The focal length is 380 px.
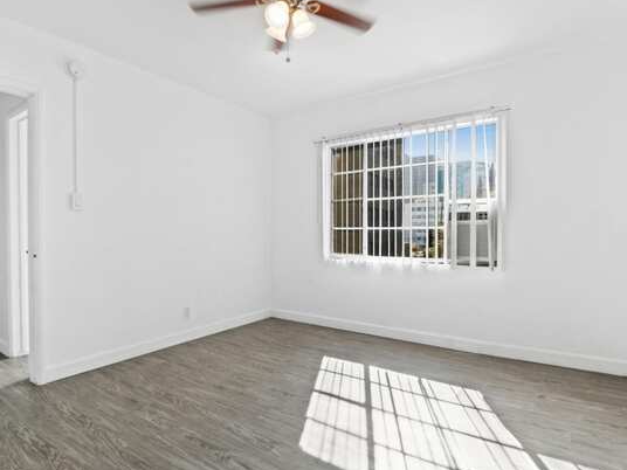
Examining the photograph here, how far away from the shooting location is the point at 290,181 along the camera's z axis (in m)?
4.76

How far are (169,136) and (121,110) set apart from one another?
1.64 feet

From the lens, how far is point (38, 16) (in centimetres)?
258

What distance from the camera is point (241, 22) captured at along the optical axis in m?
2.69

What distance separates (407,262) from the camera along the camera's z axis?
12.6 feet

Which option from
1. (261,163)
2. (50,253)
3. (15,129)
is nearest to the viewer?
(50,253)

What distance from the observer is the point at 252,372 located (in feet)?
9.94

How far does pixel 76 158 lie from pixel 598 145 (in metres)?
4.10

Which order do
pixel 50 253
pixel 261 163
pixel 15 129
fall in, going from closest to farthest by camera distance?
pixel 50 253, pixel 15 129, pixel 261 163

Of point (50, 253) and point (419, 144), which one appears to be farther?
point (419, 144)

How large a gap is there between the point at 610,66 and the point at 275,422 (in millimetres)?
3544

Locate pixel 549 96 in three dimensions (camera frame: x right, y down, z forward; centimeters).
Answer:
(195, -115, 314)

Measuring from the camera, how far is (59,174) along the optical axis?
9.41ft

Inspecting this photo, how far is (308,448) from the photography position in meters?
1.98

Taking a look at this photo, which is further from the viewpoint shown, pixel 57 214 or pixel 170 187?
pixel 170 187

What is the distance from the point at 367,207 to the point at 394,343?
1.45 meters

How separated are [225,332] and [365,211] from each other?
81.3 inches

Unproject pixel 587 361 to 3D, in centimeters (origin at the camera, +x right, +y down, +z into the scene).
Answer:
(217, 101, 303)

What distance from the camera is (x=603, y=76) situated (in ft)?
9.67

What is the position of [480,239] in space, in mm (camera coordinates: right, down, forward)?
(1511, 37, 3446)

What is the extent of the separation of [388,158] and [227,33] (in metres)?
2.00

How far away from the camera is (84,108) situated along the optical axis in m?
3.01

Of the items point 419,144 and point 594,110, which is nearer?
point 594,110
